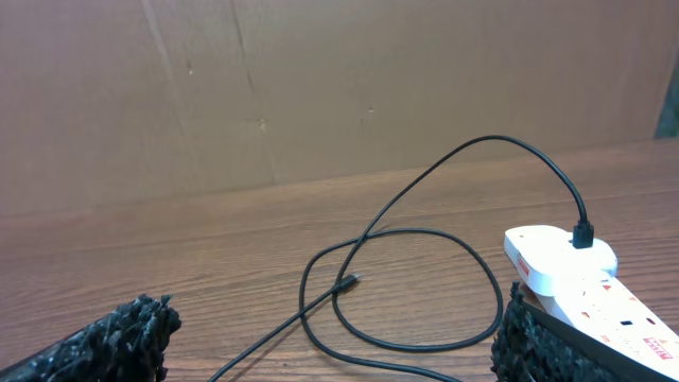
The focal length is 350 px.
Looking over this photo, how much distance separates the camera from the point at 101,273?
473 mm

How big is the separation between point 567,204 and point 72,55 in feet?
2.621

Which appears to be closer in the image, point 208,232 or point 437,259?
point 437,259

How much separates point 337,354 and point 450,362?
0.301ft

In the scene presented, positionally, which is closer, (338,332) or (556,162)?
(338,332)

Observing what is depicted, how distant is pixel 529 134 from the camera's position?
1.941 ft

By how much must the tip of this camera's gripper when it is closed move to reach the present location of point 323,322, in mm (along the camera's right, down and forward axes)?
(-13, 94, 239)

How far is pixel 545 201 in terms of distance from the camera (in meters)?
0.461

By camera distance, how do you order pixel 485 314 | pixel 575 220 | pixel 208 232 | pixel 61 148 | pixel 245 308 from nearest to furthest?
pixel 485 314
pixel 245 308
pixel 575 220
pixel 208 232
pixel 61 148

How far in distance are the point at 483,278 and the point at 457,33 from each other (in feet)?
1.252

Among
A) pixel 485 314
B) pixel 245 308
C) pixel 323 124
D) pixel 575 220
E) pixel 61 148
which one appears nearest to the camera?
pixel 485 314

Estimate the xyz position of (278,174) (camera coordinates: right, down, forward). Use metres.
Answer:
(-0.109, -0.028, 0.650)

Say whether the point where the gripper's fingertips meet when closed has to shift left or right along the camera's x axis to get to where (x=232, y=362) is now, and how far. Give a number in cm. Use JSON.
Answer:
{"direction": "left", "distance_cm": 9.1}

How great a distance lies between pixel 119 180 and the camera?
0.675 m

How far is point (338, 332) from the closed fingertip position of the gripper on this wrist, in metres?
0.245

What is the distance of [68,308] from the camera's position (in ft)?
1.359

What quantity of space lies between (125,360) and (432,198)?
0.477 meters

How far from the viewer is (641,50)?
528mm

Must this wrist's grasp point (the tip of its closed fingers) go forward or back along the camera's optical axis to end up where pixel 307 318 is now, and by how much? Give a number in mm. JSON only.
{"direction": "forward", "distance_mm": 245}

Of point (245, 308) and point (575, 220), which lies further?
point (575, 220)

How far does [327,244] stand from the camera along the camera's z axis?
1.479 ft

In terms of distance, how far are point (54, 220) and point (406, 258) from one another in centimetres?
69.0

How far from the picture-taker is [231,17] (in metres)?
0.542

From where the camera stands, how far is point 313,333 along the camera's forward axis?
0.323 meters

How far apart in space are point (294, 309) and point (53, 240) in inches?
19.98

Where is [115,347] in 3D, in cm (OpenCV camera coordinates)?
(-4.7, 3.4, 7.3)

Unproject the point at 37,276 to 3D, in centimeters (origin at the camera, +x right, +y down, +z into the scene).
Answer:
(-43.1, 12.5, 49.2)
